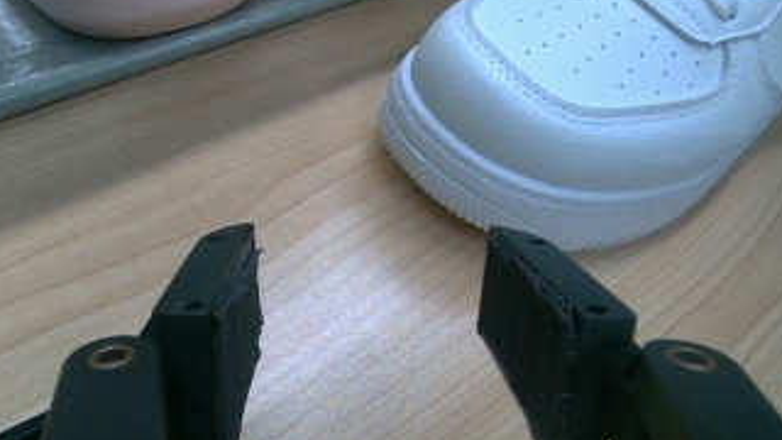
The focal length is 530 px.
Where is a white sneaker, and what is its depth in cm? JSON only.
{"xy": [582, 99], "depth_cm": 15.1}
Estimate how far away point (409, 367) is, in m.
0.16
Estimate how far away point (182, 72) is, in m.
0.21
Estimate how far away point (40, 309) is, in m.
0.15
